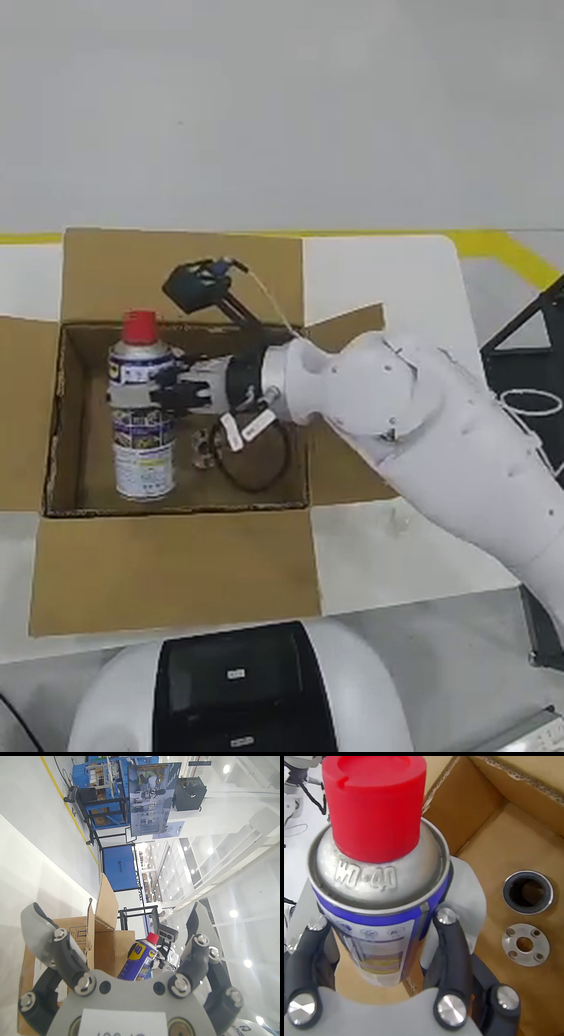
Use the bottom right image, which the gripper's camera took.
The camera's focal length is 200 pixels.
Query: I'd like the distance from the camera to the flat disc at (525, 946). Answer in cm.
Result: 30.9 centimeters
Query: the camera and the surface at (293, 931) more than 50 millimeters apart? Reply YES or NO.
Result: YES
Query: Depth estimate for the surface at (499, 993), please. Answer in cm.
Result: 7.9 centimeters
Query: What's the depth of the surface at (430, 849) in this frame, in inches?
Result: 3.3 inches
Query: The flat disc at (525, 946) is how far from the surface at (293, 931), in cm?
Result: 30.6 centimeters
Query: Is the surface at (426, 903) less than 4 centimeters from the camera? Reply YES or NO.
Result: NO
